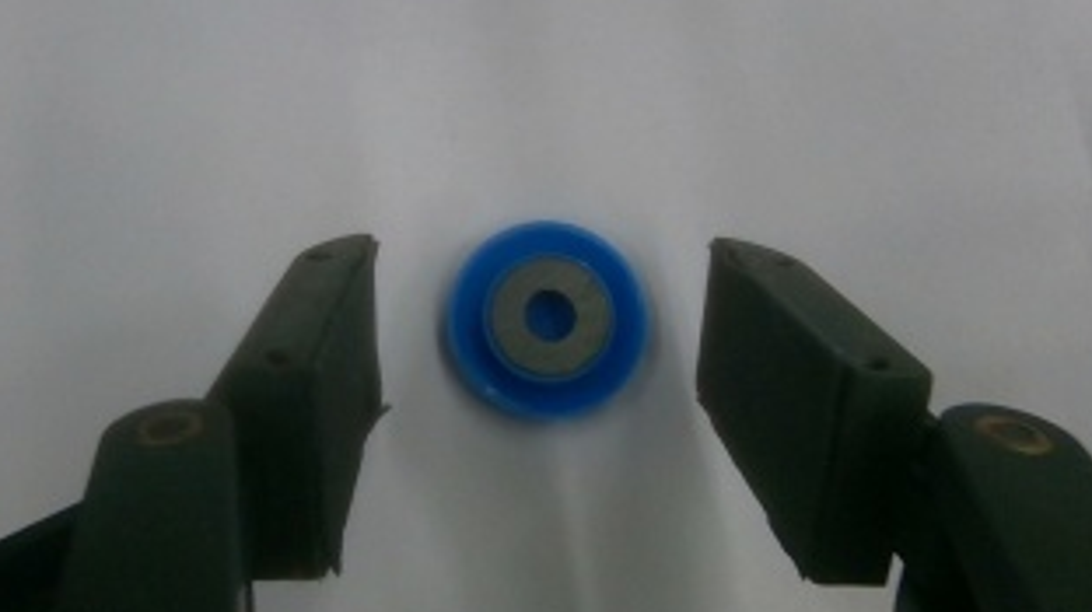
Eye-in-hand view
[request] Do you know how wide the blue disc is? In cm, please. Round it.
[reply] 3
